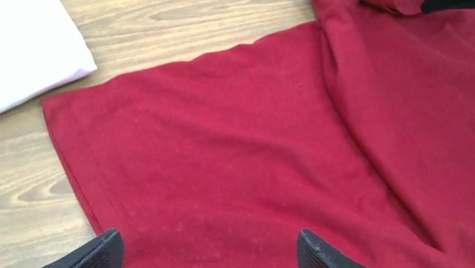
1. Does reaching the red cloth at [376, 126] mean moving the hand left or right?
Right
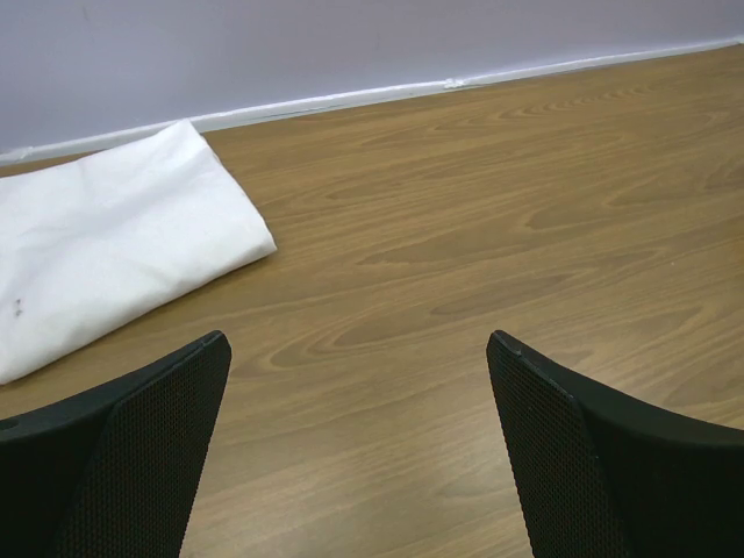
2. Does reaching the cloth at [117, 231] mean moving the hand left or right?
Left
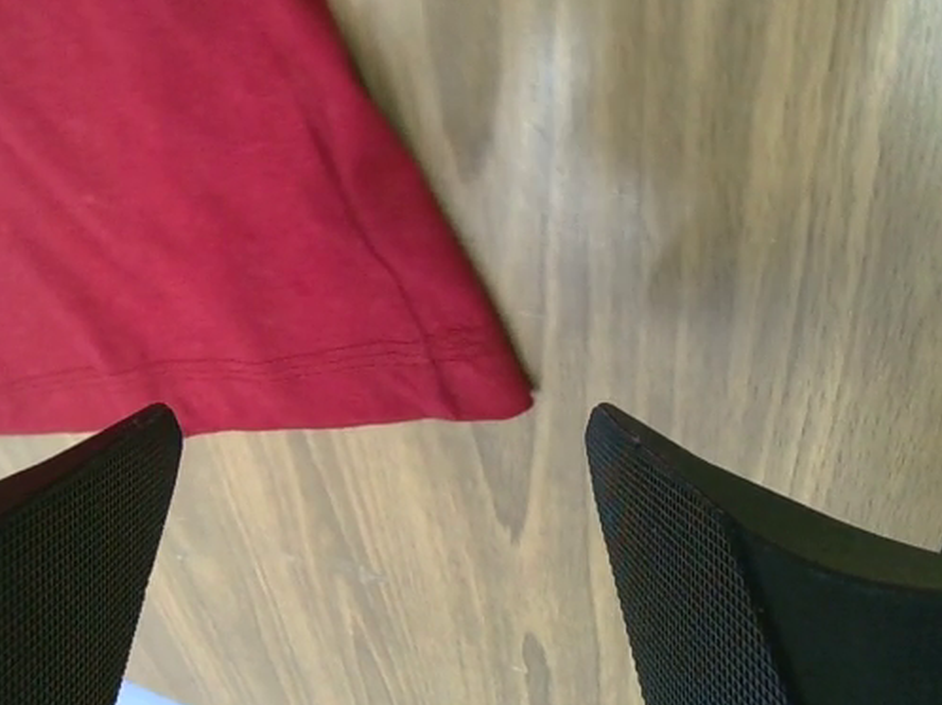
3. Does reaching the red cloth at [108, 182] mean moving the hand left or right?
Left
